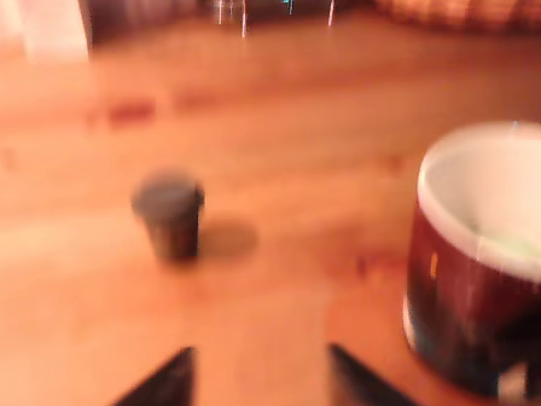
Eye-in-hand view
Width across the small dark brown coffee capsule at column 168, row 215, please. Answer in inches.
roughly 1.1in
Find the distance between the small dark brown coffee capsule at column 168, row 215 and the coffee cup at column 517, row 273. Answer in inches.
roughly 5.8in
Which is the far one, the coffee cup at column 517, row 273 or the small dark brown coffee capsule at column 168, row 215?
The small dark brown coffee capsule, by depth.
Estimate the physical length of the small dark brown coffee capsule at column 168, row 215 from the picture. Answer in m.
I'd say 0.047m.
